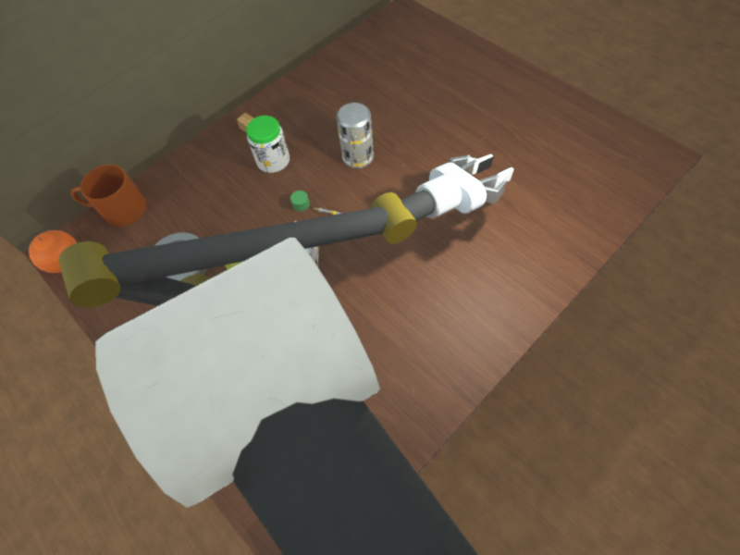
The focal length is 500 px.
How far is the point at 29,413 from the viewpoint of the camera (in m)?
1.59

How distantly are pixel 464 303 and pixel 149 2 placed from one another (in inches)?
31.55

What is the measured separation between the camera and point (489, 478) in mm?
1420

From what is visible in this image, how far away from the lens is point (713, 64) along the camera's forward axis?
7.070 feet

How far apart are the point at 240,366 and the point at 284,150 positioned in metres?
0.88

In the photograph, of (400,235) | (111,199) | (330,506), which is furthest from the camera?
(111,199)

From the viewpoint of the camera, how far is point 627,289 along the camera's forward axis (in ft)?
5.49

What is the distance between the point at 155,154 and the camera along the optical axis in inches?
45.16

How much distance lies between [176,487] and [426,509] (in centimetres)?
10.5

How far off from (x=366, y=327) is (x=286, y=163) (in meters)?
0.41

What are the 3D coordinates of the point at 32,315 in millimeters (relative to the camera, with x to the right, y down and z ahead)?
(-1176, 134, 1757)

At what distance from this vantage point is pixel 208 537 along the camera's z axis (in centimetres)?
138.9

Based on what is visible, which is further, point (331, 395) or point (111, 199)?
point (111, 199)

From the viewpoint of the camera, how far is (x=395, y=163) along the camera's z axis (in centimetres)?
105.2

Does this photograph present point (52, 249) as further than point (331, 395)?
Yes

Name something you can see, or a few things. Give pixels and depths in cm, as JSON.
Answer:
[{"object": "can", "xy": [355, 135], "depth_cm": 96.4}, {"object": "jar", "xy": [267, 143], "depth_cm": 98.6}, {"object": "cylinder", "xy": [300, 201], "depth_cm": 98.9}, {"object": "mug", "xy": [117, 204], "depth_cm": 96.3}]

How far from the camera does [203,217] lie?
101.3 centimetres

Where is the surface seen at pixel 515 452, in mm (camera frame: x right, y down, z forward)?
(419, 504, 1449)
